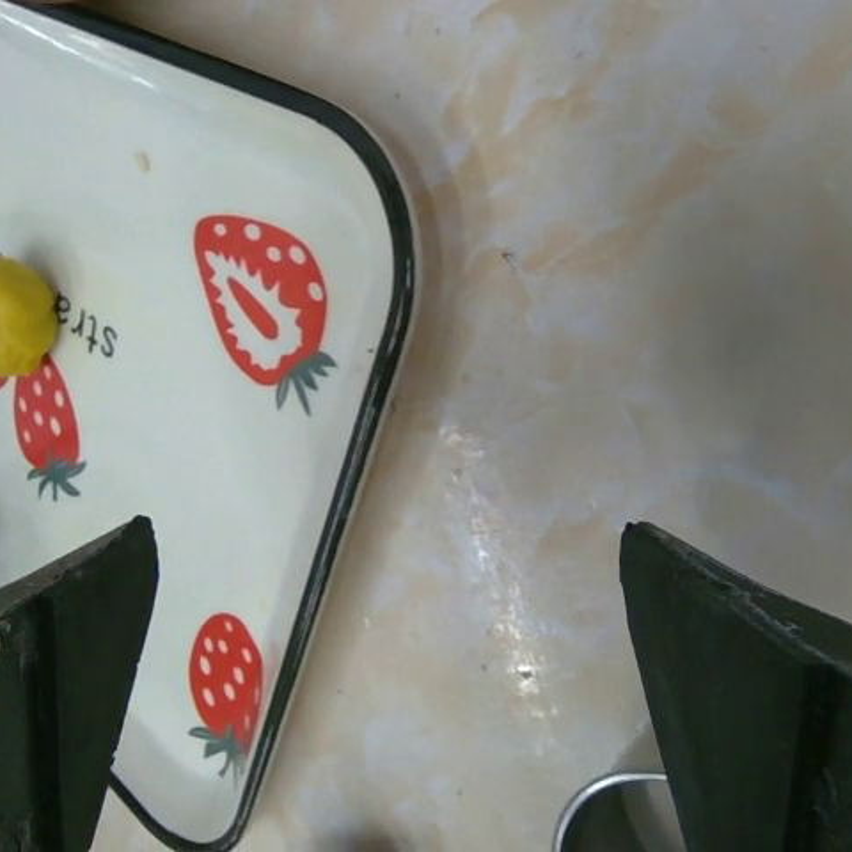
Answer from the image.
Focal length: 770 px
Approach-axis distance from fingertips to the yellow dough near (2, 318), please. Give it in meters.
0.132 meters from the fingertips.
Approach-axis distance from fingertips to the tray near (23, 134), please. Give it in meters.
0.191 meters from the fingertips.
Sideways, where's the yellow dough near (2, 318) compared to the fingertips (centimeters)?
About 14.5 centimeters left, I think.
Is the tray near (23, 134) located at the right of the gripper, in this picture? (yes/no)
no
